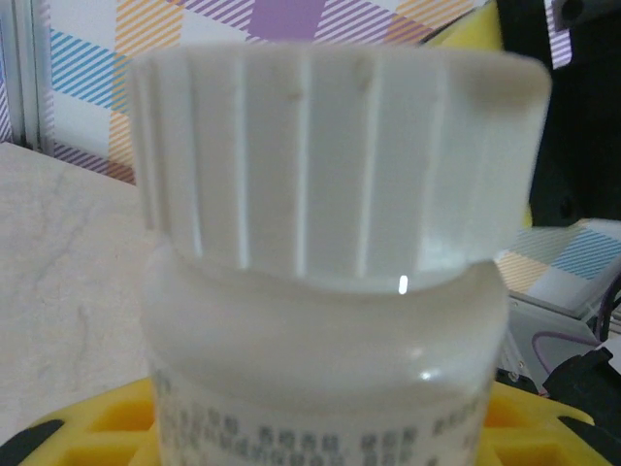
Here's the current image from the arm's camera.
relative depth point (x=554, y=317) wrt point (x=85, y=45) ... 15 cm
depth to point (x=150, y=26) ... 52 cm
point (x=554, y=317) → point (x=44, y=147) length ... 93 cm
